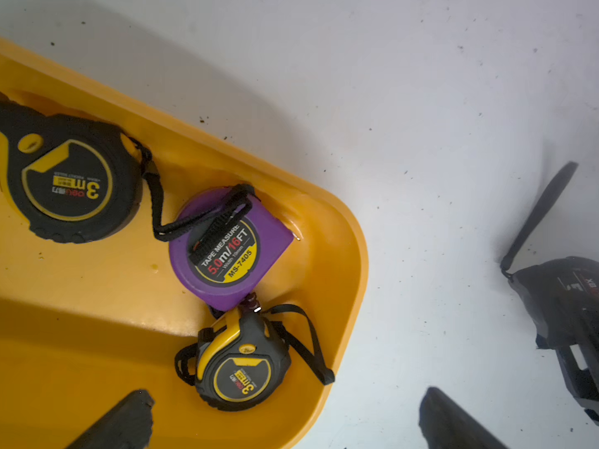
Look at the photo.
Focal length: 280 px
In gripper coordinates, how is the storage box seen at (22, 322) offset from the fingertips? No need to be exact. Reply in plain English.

It's 17 centimeters left, 3 centimeters down and 7 centimeters forward.

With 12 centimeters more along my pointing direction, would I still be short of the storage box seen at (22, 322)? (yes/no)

no

